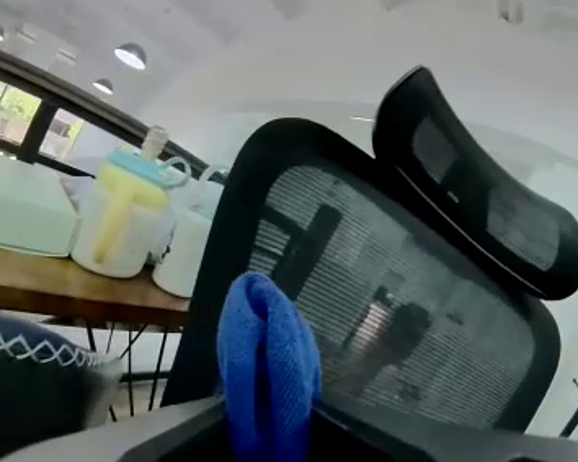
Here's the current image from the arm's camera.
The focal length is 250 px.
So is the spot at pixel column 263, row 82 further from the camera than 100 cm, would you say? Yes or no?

Yes.

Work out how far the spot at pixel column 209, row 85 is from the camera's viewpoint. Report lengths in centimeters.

Around 367.1 cm.

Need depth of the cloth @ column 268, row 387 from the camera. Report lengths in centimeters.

Around 7.5 cm.

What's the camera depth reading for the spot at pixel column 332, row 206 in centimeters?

Around 22.6 cm.

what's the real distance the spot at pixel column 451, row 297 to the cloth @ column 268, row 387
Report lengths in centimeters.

Around 25.6 cm.

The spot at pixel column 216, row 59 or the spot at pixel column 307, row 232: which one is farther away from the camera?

The spot at pixel column 216, row 59.

